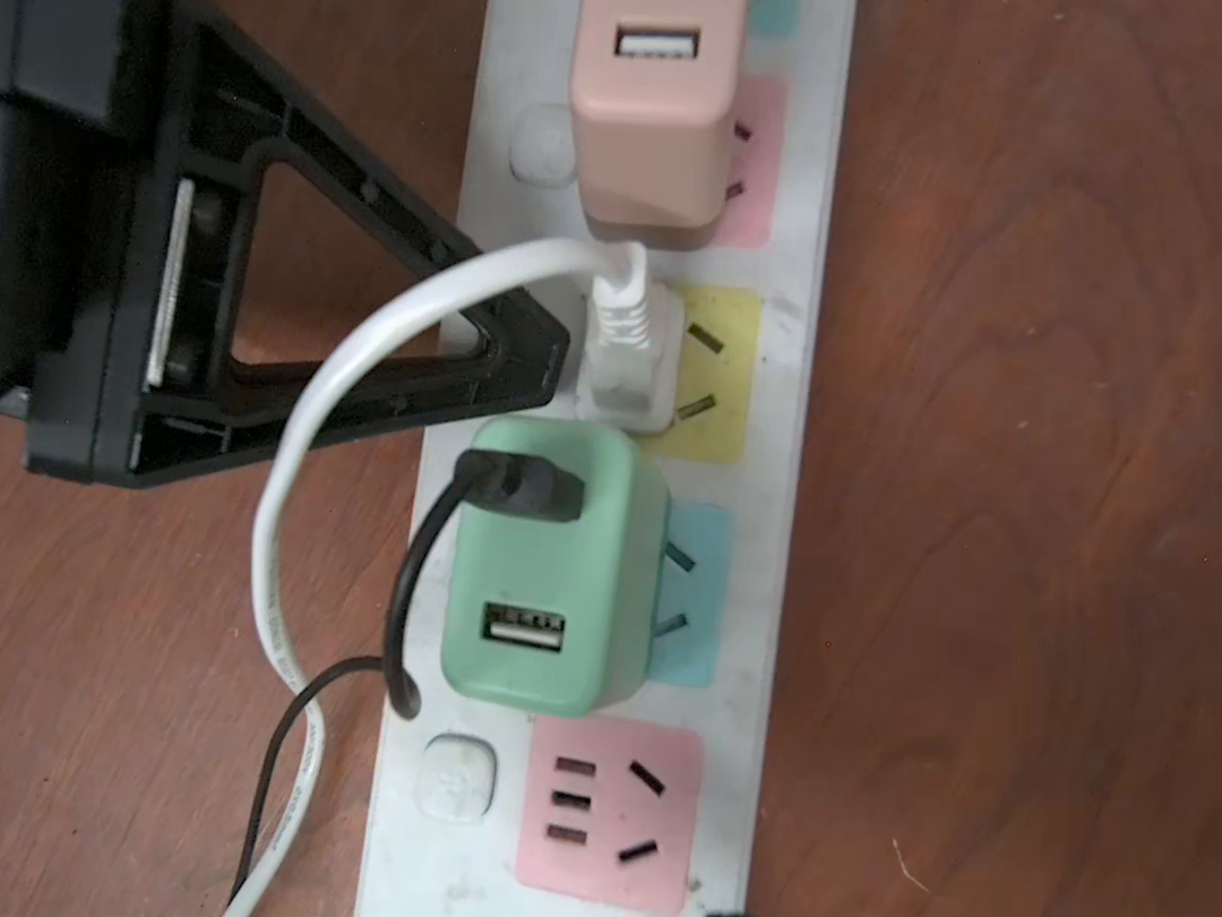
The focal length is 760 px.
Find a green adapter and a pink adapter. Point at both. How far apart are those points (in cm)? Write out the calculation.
Green adapter: pixel (551, 585), depth: about 10.6 cm
Pink adapter: pixel (664, 5), depth: about 11.5 cm
Offset in the image plane: about 8.3 cm
Depth offset = 11.5 - 10.6 = 0.9 cm
Straight-line distance = sqrt(offset in the image plane^2 + depth offset^2) = sqrt(8.3^2 + 0.9^2) = 8.3 cm
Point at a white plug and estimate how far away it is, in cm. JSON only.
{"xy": [634, 311], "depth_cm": 12.1}
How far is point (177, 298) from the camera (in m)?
0.111
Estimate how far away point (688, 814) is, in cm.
14.6
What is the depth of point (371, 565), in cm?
19.0
